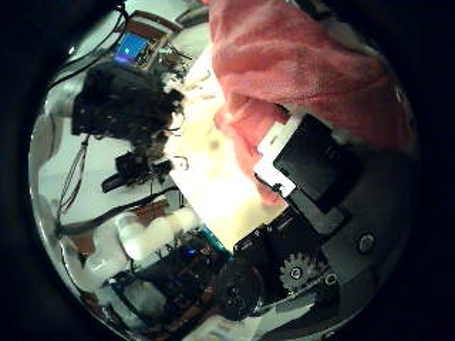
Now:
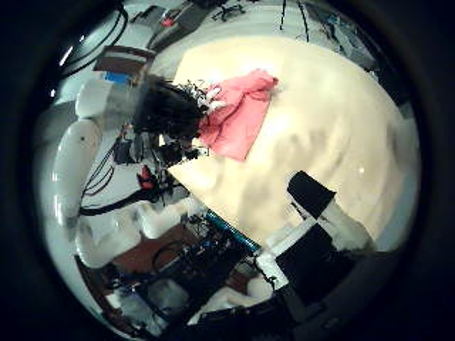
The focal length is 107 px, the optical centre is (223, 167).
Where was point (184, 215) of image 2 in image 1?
[178, 231]
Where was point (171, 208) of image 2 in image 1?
[164, 224]
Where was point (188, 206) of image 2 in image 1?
[183, 220]
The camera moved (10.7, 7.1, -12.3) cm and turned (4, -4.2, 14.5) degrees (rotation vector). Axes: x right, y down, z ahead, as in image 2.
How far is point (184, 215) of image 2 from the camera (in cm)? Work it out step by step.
Same point in image 1: (178, 231)
Lens distortion: too large to triangulate
Depth by eye ~ 43.7 cm
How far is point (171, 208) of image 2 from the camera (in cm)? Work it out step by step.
Same point in image 1: (164, 224)
Lens distortion: too large to triangulate
Depth by eye ~ 41.4 cm
